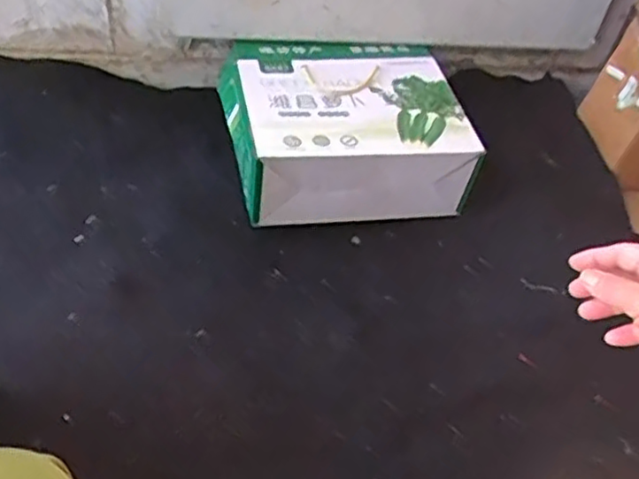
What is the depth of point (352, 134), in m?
1.052
